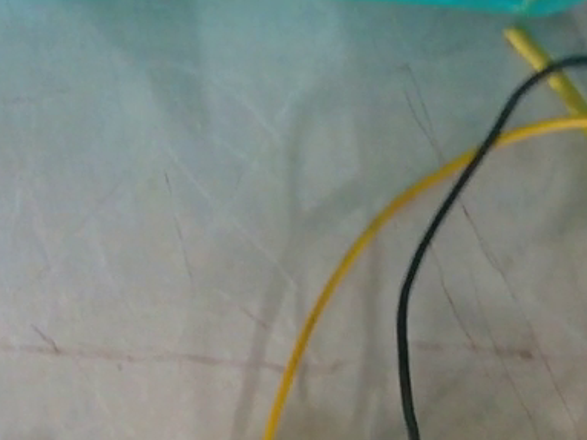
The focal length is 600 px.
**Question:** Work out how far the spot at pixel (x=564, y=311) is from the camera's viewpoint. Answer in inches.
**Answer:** 4.1

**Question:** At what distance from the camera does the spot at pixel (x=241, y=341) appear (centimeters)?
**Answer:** 11.9

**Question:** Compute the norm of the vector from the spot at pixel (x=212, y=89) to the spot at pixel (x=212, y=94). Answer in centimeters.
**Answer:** 0.1

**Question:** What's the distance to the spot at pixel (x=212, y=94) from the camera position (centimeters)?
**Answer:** 12.3

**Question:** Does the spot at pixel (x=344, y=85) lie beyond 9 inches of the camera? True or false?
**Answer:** False

